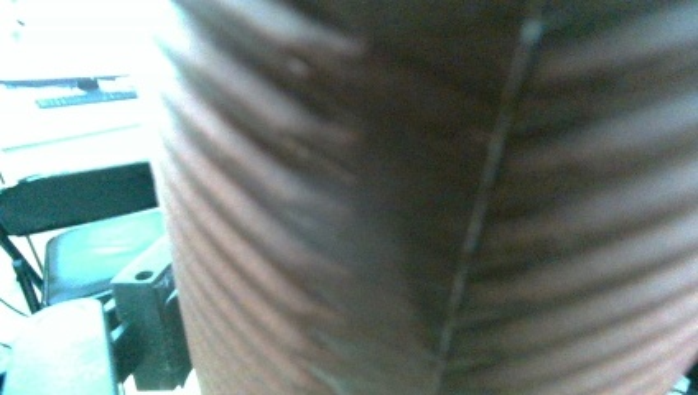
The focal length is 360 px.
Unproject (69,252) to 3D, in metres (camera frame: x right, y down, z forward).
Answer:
(-0.819, 0.161, 1.038)

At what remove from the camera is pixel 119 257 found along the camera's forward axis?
1033 millimetres

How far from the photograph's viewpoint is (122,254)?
1.048 meters

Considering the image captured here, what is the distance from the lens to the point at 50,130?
1197mm

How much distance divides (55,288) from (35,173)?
1.160 ft

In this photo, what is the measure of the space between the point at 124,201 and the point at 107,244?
0.287 meters

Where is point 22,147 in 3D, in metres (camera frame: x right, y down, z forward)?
(-1.065, -0.165, 1.155)

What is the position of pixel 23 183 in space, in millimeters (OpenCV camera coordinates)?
(-673, -30, 733)

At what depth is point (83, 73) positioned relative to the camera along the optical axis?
4.762 ft

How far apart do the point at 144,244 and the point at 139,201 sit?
9.53 inches

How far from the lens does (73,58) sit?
4.641ft

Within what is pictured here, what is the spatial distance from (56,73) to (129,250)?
2.957 ft

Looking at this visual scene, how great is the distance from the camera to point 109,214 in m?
0.899

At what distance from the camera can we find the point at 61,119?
128.9cm

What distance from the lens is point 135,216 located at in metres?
1.237

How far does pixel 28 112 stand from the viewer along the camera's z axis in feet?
4.303

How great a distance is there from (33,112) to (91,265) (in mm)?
748
